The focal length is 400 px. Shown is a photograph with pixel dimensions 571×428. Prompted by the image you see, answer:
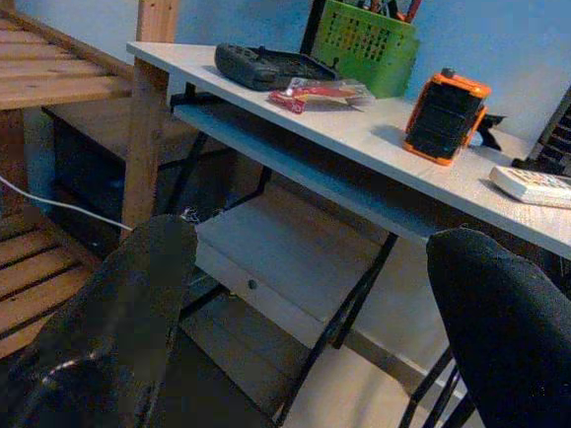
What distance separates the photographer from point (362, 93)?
568mm

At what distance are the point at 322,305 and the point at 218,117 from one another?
1.265ft

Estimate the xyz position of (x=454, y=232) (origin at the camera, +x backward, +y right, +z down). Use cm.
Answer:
(-9.5, 4.0, 0.4)

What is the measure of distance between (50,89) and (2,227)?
1.919 feet

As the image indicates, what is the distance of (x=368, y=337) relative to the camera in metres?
1.038

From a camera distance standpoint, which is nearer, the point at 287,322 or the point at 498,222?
the point at 498,222

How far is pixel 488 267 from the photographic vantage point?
78mm

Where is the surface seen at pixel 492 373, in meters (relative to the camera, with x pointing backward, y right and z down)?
(-0.072, 0.037, 0.028)

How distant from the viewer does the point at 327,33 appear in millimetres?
677

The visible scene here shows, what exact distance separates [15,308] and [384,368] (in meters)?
0.860

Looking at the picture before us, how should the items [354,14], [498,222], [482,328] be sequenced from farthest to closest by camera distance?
[354,14] > [498,222] > [482,328]

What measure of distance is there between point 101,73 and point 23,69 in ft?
0.359

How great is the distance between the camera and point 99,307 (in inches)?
2.44

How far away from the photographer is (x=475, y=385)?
0.078 metres

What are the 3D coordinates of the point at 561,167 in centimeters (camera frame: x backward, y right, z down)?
(-47.8, 32.8, -5.6)

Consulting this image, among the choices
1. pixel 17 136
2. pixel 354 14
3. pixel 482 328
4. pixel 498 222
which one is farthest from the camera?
pixel 17 136

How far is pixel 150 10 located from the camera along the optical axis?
55.5 cm

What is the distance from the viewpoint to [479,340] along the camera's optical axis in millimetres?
76

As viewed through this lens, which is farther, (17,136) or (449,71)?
(17,136)

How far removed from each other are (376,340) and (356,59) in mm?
694

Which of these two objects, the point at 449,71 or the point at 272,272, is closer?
the point at 449,71

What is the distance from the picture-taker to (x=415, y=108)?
1.508ft

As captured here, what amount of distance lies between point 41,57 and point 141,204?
11.43 inches
